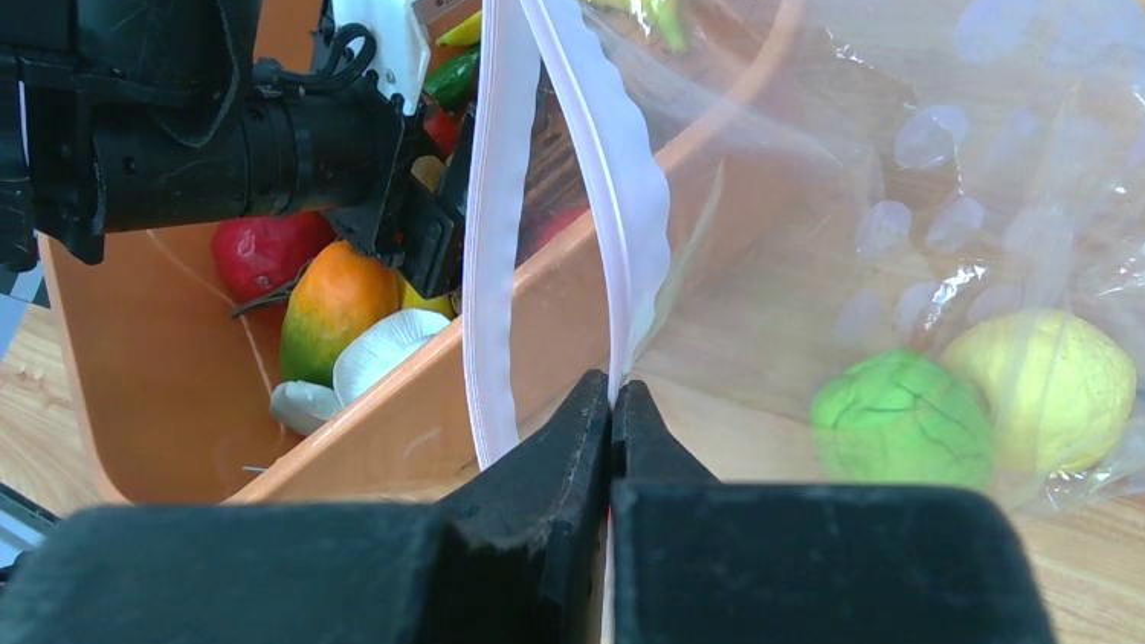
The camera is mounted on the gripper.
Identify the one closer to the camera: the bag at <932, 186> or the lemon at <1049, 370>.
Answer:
The lemon.
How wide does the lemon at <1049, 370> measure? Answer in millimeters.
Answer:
56 millimeters.
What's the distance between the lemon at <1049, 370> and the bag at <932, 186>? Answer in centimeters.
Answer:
12.2 centimeters.
